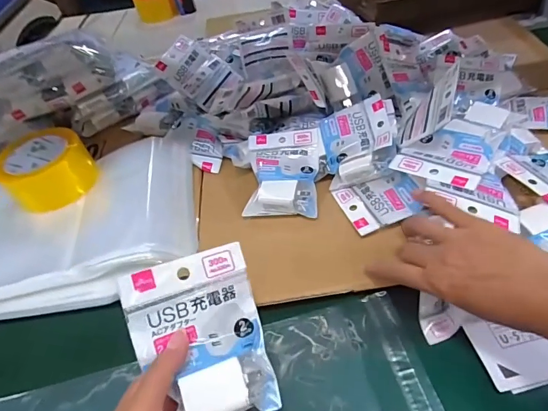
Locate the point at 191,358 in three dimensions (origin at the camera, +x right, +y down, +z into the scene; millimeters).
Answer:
(-61, 115, 297)

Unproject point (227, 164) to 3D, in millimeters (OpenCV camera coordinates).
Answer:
(-67, -60, 573)

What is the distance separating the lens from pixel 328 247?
44.4cm

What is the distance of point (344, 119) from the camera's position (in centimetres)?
53.1

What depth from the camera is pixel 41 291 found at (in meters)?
0.440

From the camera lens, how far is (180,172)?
552 mm

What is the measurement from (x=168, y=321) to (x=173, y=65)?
0.459 m

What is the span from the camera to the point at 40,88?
580 millimetres

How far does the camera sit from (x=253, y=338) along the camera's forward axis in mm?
317

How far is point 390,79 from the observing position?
1.878 feet

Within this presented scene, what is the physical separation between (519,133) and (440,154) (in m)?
0.133

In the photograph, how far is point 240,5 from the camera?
103.1cm

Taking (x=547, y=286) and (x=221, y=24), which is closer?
(x=547, y=286)

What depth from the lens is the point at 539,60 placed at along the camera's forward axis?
0.690 meters

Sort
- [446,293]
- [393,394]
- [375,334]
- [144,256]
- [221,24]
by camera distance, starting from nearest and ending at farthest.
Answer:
[446,293] < [393,394] < [375,334] < [144,256] < [221,24]

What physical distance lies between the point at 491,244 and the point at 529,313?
0.185ft

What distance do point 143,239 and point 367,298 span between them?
0.839ft

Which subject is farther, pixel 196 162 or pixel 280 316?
pixel 196 162

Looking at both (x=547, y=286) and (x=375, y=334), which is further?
(x=375, y=334)

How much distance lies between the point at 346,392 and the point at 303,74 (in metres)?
0.401

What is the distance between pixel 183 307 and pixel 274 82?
360 millimetres

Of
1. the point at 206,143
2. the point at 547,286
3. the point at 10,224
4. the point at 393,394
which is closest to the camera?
the point at 547,286

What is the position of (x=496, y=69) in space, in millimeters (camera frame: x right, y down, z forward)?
(335, -204, 581)
